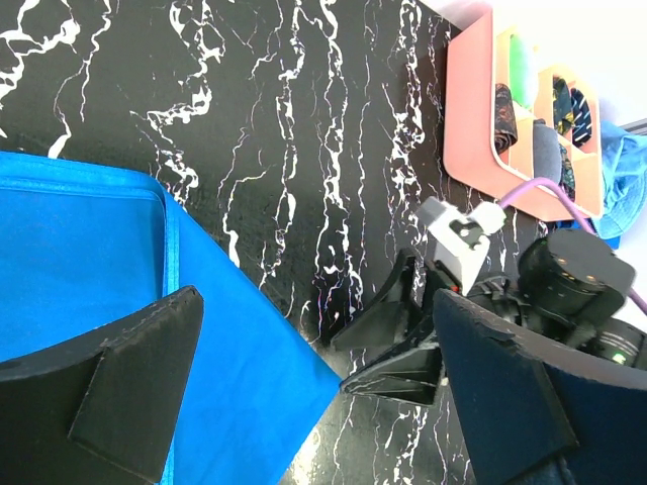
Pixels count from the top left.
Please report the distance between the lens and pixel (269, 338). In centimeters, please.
35.0 cm.
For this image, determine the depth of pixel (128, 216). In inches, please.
12.1 in.
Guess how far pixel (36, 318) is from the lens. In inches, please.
10.5 in.
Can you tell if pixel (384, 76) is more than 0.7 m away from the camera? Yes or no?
No.
